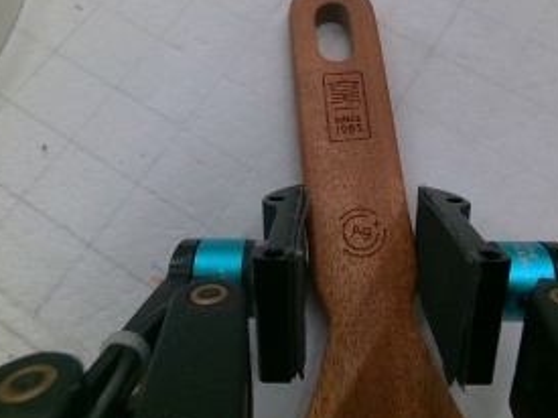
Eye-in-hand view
1. Looking at this photo, is the spot at column 392, row 250 or the spot at column 203, row 303 farther from where the picture was taken?
the spot at column 392, row 250
2. Can you see the spatula? Return a boolean.
true
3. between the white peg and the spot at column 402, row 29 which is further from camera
white peg not found
